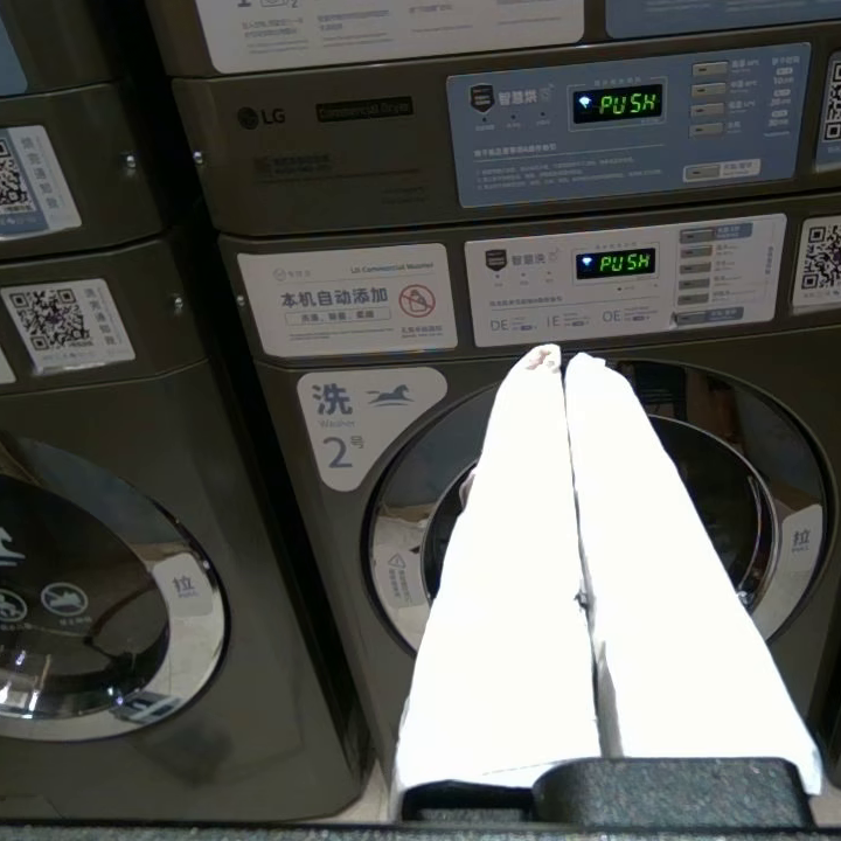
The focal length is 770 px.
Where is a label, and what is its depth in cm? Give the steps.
Pixel: (343, 301)
Opposite edges: (250, 306), (451, 295)
Apparent size = sqrt((451 - 250)^2 + (306 - 295)^2) = 201 px
Actual size: about 19.0 cm
Depth = focal length * actual size / apparent size = 770 * 19.0 / 201 = 72.8 cm
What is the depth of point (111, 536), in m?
0.89
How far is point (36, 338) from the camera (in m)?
0.73
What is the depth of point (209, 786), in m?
1.19
